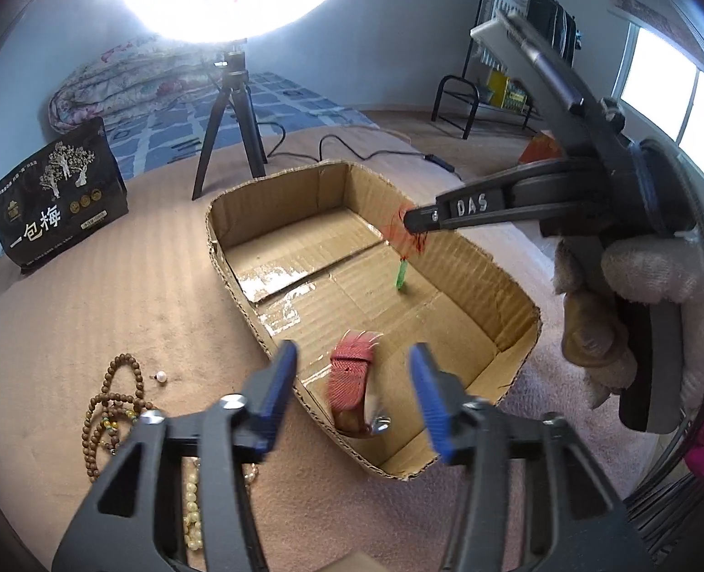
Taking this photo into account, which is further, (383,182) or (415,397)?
(383,182)

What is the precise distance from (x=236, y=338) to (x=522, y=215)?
8.47 inches

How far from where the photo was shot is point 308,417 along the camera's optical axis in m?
0.183

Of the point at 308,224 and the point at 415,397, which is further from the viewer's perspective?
the point at 308,224

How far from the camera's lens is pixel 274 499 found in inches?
5.59

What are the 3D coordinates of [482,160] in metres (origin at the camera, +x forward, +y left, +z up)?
(1.339, -0.732, 0.700)

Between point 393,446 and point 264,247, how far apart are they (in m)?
0.215

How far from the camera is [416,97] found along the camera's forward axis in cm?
171.1

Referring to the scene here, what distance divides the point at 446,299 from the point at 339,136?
0.396 meters

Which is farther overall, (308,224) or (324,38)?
(324,38)

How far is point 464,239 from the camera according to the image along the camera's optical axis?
227 mm

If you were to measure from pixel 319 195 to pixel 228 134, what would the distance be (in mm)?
385

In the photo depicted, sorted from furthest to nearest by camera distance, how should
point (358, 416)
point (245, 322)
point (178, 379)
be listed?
point (245, 322) → point (178, 379) → point (358, 416)

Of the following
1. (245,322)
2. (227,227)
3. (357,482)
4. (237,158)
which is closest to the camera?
(357,482)

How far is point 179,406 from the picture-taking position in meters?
0.171

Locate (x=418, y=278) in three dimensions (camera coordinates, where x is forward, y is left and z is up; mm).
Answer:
(270, -65, 7)

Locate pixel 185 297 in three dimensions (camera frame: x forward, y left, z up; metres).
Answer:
(0.233, 0.157, -0.012)

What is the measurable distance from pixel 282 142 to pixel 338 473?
496 mm

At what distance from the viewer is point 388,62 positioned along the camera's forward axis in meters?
1.408

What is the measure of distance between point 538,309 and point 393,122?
67.04 inches

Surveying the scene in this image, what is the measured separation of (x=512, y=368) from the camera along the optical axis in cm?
16.0

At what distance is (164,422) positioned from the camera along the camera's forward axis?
0.207ft

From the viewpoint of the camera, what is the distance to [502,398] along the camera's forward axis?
0.448ft
